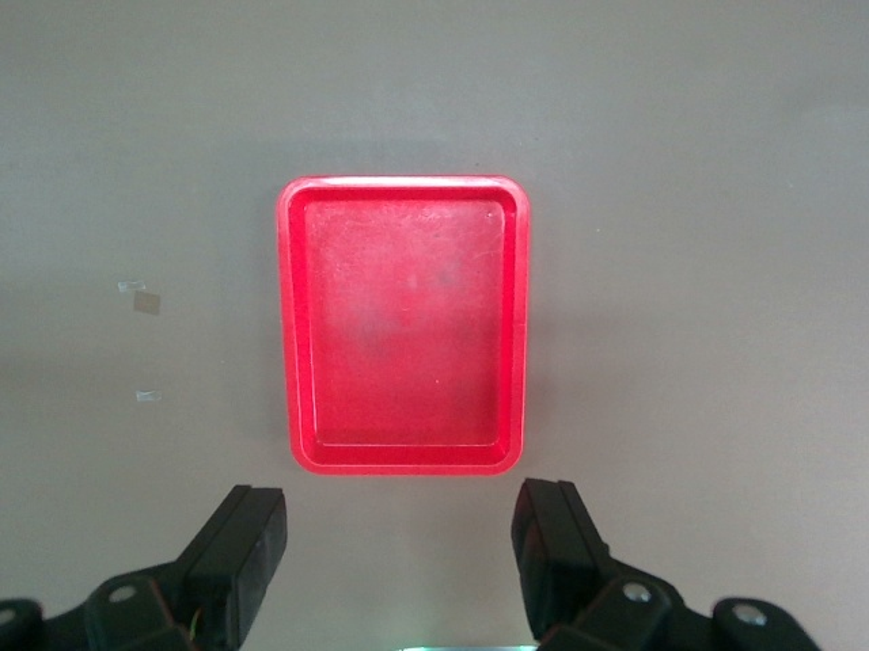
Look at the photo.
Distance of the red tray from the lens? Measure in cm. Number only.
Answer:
59
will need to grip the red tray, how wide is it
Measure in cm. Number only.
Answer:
26
